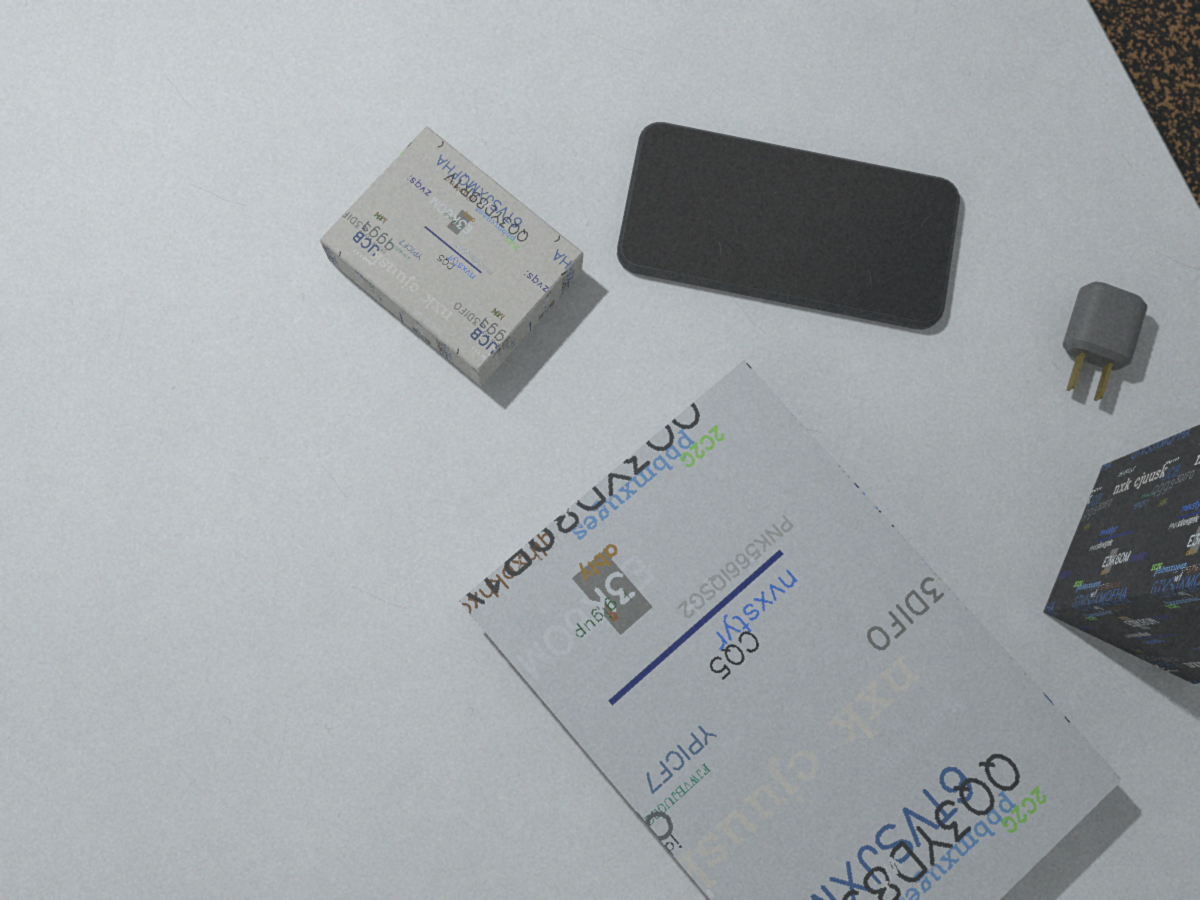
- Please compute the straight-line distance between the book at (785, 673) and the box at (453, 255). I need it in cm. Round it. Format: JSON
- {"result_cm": 22}
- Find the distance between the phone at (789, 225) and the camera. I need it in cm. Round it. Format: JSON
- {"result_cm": 57}
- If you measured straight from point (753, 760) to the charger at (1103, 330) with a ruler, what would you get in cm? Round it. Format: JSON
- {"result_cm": 24}
